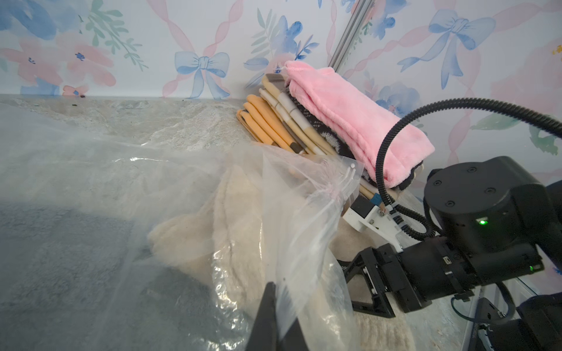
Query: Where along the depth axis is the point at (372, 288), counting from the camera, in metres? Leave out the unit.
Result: 0.236
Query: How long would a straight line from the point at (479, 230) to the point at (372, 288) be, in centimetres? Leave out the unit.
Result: 12.1
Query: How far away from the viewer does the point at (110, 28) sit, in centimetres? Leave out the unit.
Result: 37.2
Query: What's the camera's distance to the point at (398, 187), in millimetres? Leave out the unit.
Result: 384
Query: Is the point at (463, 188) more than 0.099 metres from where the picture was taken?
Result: Yes
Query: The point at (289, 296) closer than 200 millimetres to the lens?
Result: Yes
